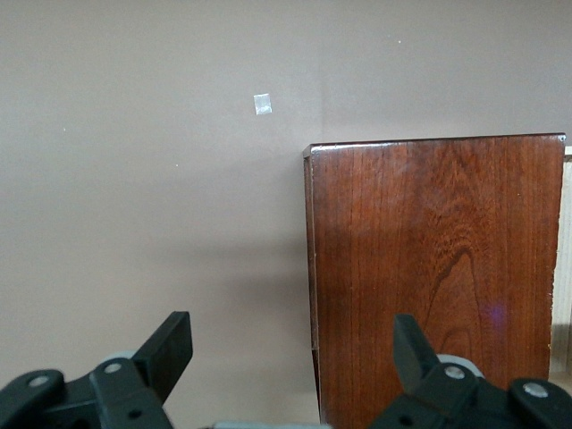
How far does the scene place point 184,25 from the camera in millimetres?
515

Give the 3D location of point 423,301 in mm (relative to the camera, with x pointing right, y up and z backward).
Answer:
(143, -89, -368)

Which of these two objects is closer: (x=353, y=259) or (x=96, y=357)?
(x=353, y=259)

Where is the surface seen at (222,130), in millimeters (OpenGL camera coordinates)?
(-102, 138, -539)

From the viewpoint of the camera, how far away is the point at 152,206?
0.56 meters

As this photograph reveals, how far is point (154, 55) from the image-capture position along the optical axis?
521 millimetres

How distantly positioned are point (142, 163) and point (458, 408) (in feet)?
1.81

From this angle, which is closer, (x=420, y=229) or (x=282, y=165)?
(x=420, y=229)

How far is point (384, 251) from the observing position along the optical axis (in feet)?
1.18

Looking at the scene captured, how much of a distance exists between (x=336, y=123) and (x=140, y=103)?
30.4 centimetres

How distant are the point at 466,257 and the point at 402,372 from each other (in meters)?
0.28

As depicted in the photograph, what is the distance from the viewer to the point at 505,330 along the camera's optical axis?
0.37 meters

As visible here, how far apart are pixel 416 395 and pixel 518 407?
0.03 m

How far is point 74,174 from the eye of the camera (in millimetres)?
547

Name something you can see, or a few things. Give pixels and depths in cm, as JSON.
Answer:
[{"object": "box", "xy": [437, 268], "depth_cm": 36.2}]

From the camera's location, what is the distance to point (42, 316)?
1.909 ft

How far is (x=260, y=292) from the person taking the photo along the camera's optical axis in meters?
0.58

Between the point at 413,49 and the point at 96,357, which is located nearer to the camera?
the point at 413,49
